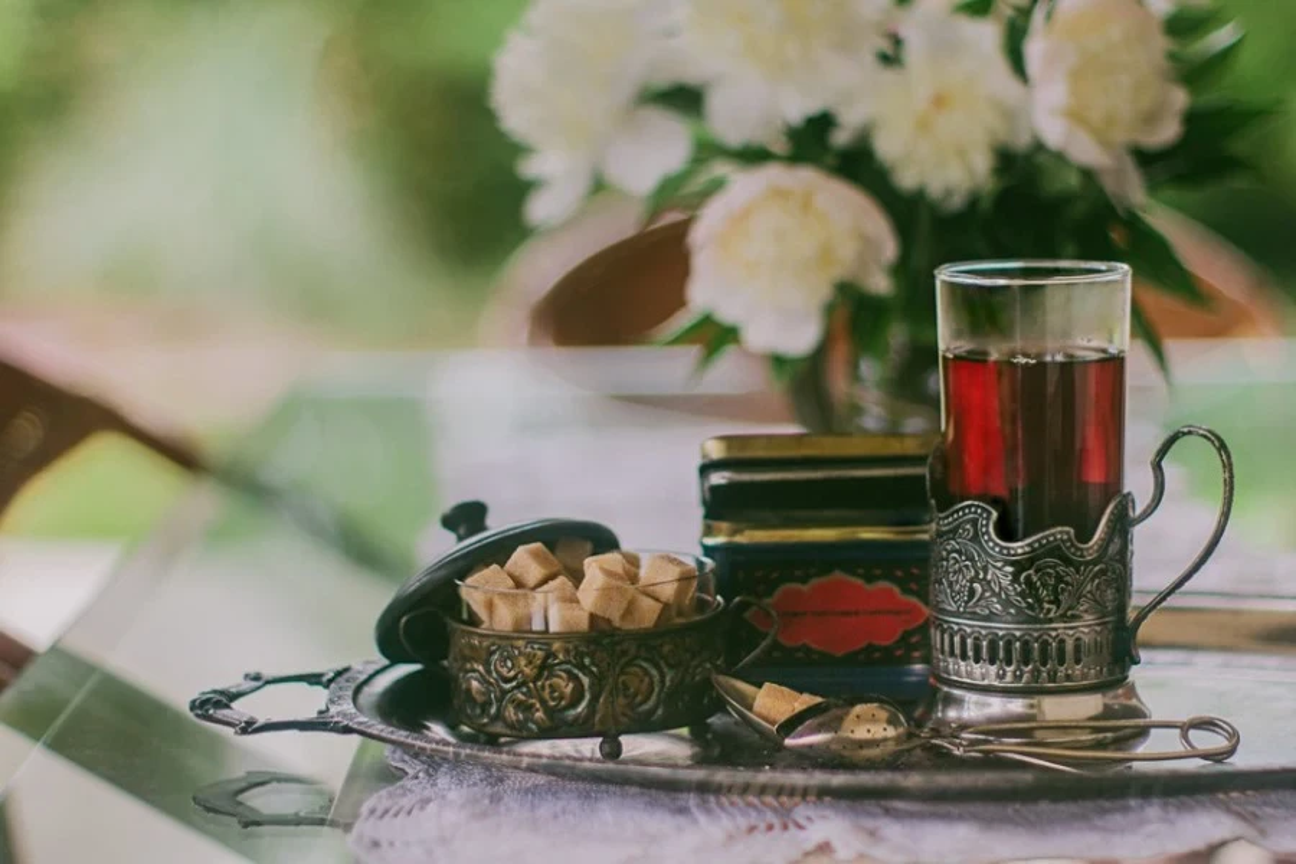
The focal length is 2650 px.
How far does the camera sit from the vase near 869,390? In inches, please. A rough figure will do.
47 in
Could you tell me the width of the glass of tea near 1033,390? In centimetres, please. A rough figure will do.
6 cm
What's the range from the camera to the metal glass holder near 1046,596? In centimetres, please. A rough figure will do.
88 cm
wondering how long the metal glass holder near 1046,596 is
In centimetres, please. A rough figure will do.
12 cm
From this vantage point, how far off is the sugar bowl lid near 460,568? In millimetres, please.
900 mm
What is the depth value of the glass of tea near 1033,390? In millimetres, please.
890 mm
